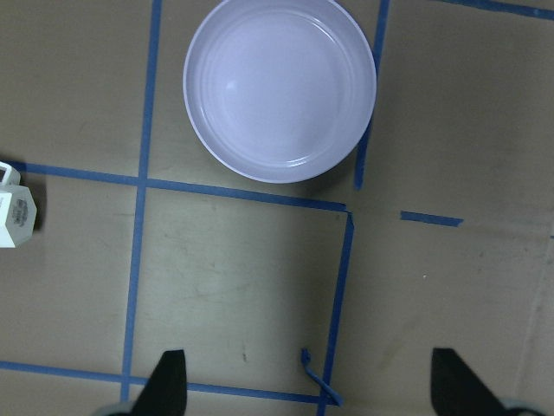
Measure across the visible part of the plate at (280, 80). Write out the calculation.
Actual span ~ 19.9 cm
Edges: (183, 91), (375, 91)
Span in the image = 375 - 183 = 192 px
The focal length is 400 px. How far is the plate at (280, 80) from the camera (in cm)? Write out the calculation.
Depth = focal length * actual span / span in the image = 400 * 19.9 / 192 = 41.5 cm
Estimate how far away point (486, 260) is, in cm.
47.7
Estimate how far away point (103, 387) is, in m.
0.48
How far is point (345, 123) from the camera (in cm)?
43.7
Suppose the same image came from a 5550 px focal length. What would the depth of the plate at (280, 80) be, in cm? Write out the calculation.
Depth = focal length * actual span / span in the image = 5550 * 19.9 / 192 = 575.2 cm
